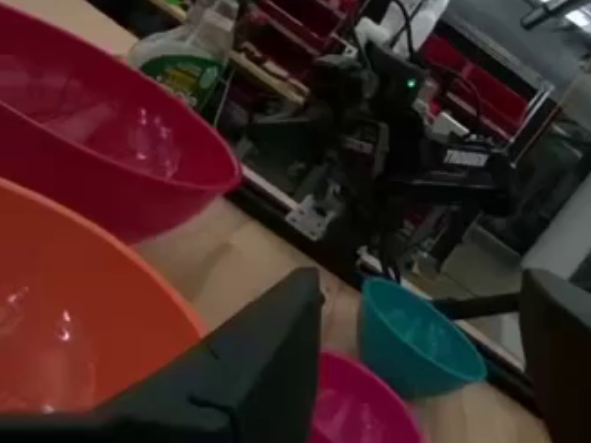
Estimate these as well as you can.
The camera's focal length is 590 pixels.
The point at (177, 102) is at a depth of 22 in.
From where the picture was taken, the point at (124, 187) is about 14 in away.
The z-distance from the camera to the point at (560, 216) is 189 in.
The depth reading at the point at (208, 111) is 29 in.
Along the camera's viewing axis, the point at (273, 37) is 153 in out.
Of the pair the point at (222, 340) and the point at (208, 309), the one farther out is the point at (208, 309).
